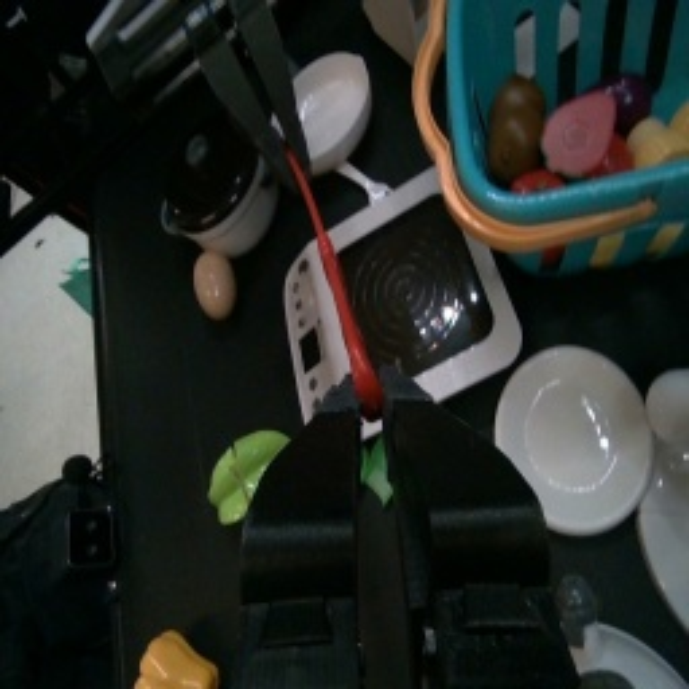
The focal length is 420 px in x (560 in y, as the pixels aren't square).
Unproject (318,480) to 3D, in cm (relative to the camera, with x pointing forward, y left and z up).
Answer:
(8.3, 0.6, -2.0)

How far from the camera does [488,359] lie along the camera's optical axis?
11.73 inches

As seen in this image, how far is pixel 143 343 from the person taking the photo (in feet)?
1.478

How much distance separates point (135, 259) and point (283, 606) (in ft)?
1.645

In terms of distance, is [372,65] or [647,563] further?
[372,65]

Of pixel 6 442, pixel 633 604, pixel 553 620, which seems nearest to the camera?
pixel 553 620

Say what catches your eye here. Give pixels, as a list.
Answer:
- knife (340,294)

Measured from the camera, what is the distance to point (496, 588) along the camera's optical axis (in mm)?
70

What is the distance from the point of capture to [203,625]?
33.1 centimetres

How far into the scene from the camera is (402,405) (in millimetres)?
114

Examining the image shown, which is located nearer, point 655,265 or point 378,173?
point 655,265

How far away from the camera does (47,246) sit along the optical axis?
71.94 inches

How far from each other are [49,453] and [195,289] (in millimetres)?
1354

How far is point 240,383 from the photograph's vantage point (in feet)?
1.274

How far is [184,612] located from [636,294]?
1.274 feet

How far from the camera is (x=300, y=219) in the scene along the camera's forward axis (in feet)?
1.382

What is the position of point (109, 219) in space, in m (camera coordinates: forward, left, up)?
(0.543, 0.308, 0.119)

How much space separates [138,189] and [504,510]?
1.895ft
